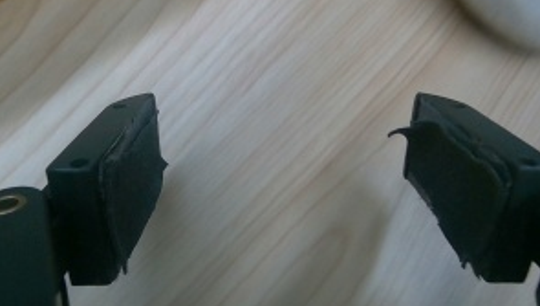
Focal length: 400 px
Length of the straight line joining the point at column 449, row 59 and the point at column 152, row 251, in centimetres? 11.3 cm
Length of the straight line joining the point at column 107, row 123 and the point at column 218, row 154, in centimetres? 3.9 cm
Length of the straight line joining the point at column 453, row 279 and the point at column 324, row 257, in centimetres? 3.5 cm
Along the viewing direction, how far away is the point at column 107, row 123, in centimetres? 8.1 cm
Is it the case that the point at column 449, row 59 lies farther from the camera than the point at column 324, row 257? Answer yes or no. Yes
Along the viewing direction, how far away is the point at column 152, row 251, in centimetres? 10.3 cm
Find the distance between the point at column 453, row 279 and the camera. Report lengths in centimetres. 10.9 cm
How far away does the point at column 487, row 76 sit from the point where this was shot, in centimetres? 13.6 cm
